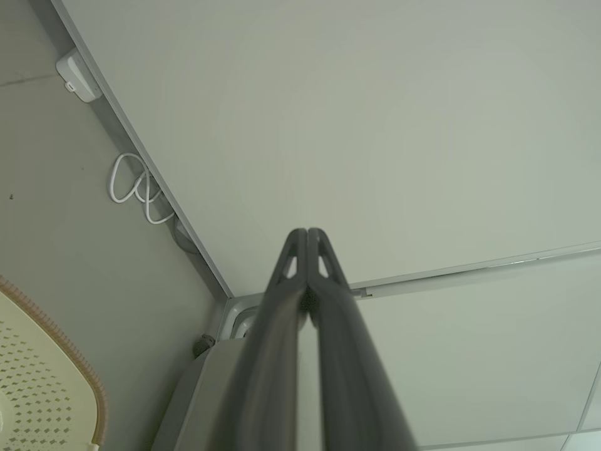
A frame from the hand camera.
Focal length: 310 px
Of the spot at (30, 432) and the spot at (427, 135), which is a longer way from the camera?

I think the spot at (427, 135).

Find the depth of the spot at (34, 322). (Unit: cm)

I'd say 36.0 cm.

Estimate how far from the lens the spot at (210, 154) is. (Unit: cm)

71.4 cm.

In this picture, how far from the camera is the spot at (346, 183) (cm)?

Maybe 72.8 cm.

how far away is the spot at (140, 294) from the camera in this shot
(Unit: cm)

About 72.5 cm.

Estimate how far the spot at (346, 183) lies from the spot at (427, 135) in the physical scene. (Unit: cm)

Just about 20.8 cm.

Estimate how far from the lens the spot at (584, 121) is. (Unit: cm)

It's 59.3 cm away.

